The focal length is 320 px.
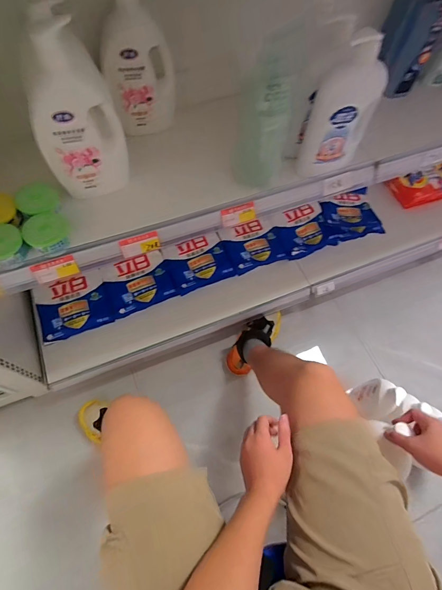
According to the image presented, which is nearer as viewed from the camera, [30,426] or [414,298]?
[30,426]

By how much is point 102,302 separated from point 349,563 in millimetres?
863

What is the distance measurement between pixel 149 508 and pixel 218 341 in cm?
67.1

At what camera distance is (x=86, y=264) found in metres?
1.042

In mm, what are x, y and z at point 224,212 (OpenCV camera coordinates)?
(8, -160, 612)

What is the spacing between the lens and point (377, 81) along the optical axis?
50.9 centimetres

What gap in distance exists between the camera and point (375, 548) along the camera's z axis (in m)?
0.426

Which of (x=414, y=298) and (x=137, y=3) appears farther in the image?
(x=414, y=298)

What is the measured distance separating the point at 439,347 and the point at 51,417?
1.447 m

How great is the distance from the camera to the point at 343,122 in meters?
0.538

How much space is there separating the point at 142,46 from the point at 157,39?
37mm

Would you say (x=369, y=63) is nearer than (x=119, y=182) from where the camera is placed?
Yes

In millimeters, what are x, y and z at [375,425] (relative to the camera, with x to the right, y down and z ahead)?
(307, 260, 631)

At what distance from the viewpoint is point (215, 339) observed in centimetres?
108.6

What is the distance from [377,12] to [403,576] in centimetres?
106.5

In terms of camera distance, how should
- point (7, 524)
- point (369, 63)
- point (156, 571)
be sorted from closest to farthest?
point (156, 571) → point (369, 63) → point (7, 524)

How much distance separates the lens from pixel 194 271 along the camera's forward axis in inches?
41.76

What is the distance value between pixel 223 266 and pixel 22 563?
100.5 cm

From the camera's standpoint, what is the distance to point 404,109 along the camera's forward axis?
0.863 m

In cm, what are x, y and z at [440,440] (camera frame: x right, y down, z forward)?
(35.2, 23.3, 50.7)

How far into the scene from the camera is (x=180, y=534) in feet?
1.401

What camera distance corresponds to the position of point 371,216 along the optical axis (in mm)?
1188

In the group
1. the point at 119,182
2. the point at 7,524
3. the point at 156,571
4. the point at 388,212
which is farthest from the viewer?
the point at 388,212
